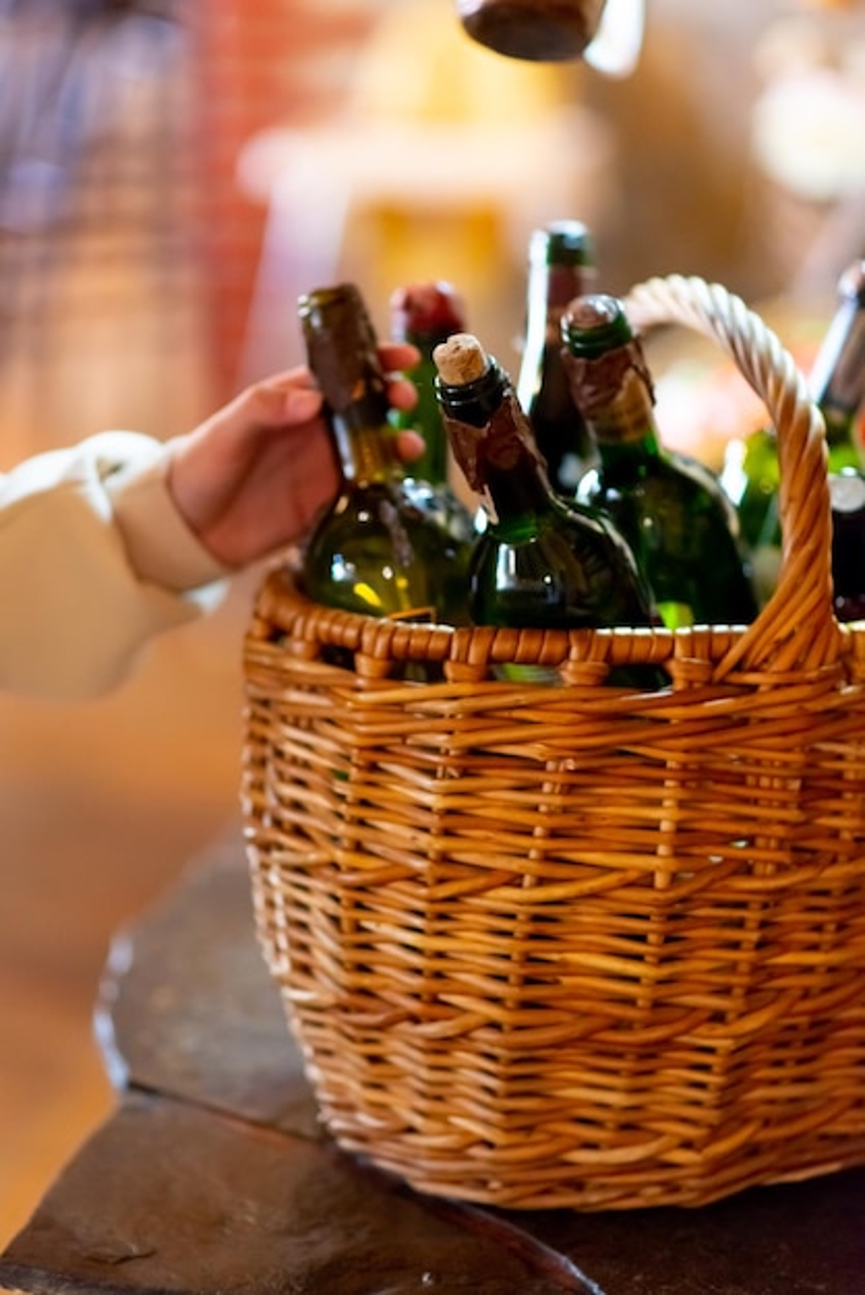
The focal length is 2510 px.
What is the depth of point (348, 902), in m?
1.029
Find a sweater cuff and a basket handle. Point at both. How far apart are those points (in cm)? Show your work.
Sweater cuff: at (158, 530), depth ~ 117.8 cm
Basket handle: at (799, 470), depth ~ 97.2 cm
Gap across the image ~ 27.1 cm
Depth gap = 117.8 - 97.2 = 20.6 cm
Distance = sqrt(gap across the image**2 + depth gap**2) = sqrt(27.1**2 + 20.6**2) = 34.0 cm
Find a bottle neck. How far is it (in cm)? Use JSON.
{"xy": [350, 381], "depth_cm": 108.9}
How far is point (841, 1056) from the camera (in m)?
1.047
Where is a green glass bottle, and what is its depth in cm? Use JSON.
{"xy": [650, 476], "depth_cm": 108.7}
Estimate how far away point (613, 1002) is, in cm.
100.5
